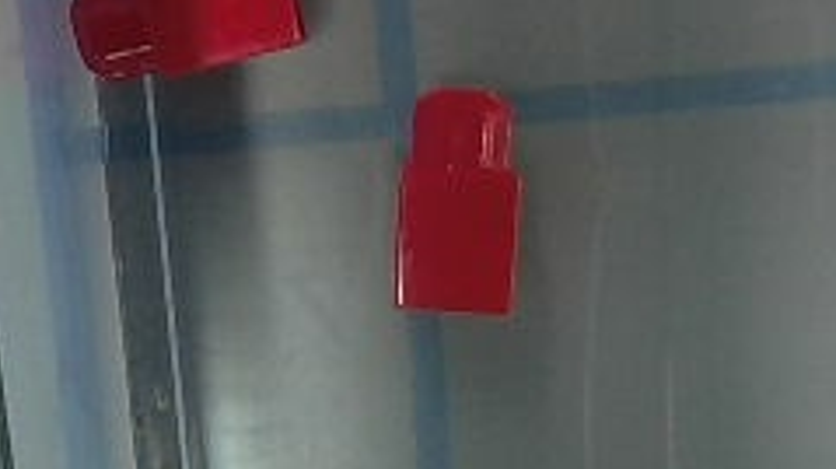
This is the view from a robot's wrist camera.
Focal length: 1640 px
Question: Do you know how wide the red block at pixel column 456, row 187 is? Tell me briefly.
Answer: About 3.1 centimeters, judging by the image.

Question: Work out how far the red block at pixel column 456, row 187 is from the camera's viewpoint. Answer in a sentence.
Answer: It's about 43.0 centimeters away.

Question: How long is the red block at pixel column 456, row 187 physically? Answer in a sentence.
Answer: It's 5.9 centimeters long.

